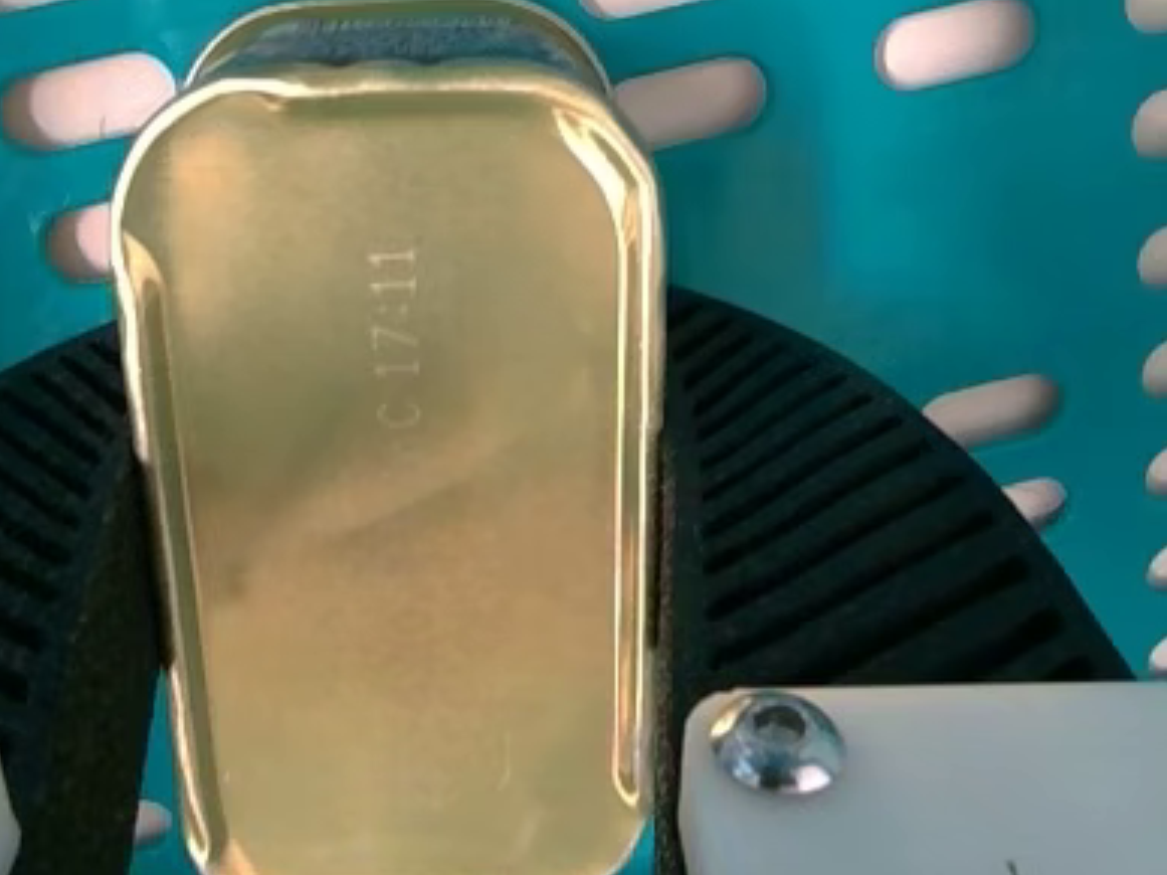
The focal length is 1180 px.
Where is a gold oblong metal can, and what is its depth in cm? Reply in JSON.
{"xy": [393, 221], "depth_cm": 9.9}
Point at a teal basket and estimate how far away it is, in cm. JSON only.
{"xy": [1041, 28], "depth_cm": 15.2}
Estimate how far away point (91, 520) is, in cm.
9.6
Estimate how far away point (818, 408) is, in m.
0.106
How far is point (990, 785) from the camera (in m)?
0.063
